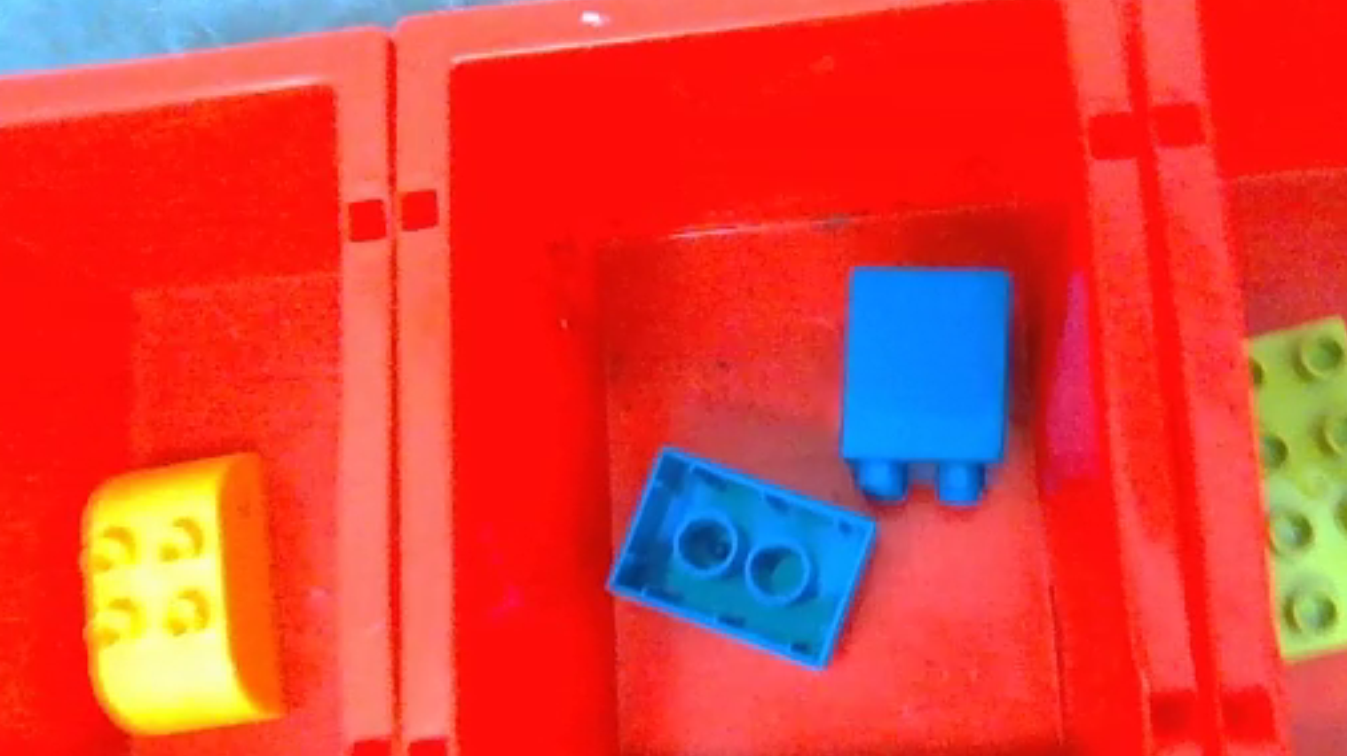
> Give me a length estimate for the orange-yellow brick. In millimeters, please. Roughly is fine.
About 60 mm.
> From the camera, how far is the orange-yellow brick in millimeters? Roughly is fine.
About 228 mm.
